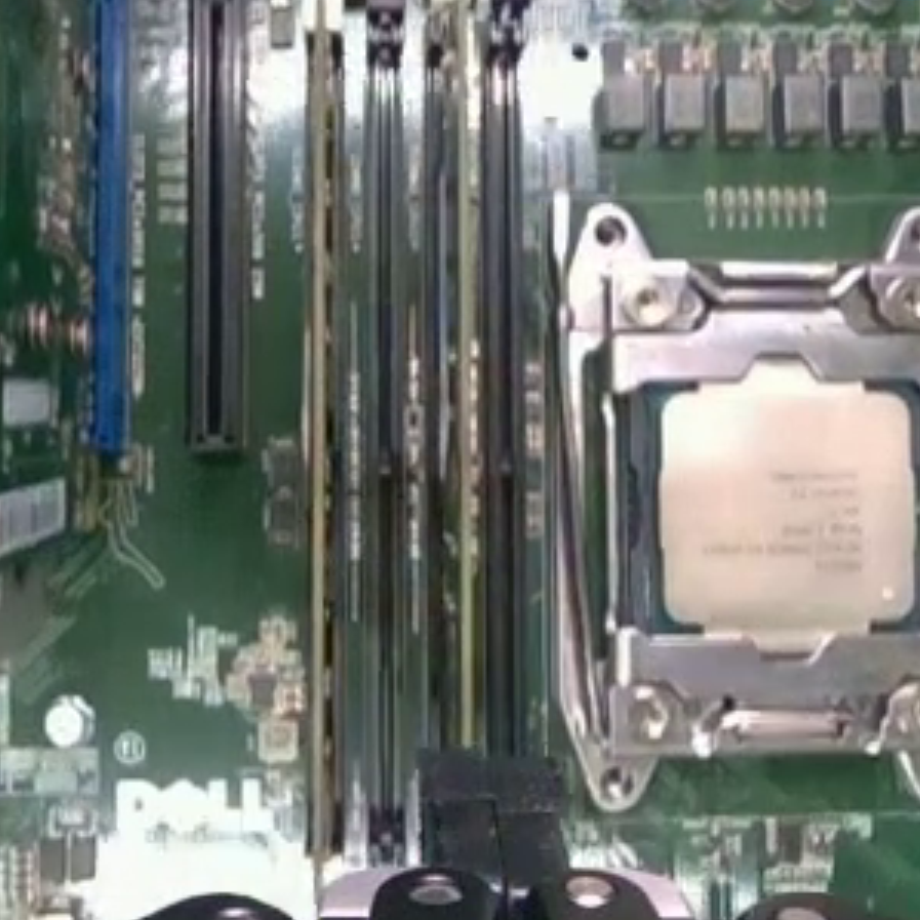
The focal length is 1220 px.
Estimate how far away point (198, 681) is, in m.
0.207
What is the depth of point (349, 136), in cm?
21.0
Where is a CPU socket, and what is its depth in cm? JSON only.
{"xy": [780, 580], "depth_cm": 20.4}
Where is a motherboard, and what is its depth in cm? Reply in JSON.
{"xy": [509, 186], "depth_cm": 21.1}
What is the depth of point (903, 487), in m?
0.205
